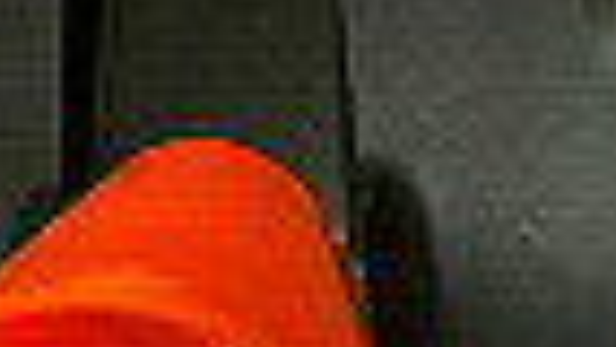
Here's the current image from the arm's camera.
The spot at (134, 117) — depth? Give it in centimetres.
52.8 cm

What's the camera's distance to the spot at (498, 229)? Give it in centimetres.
40.7 cm

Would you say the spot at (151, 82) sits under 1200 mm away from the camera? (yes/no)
Yes

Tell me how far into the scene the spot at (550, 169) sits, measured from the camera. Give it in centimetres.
40.4 cm

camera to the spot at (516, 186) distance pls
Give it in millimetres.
407 mm

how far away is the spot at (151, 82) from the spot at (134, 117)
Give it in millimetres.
27 mm

